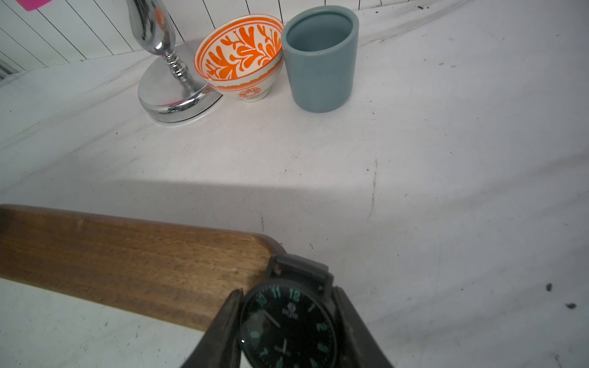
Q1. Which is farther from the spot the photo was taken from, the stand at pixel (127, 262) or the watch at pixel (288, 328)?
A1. stand

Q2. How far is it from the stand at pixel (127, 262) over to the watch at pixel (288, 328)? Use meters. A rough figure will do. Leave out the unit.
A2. 0.11

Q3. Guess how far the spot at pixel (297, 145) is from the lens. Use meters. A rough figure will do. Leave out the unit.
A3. 0.24

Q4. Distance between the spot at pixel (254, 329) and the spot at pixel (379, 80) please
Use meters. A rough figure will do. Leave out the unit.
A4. 0.28

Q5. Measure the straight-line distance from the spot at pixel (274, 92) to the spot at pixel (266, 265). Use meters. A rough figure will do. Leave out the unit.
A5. 0.24

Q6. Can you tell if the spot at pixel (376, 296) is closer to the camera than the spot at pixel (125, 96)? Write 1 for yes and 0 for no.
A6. 1

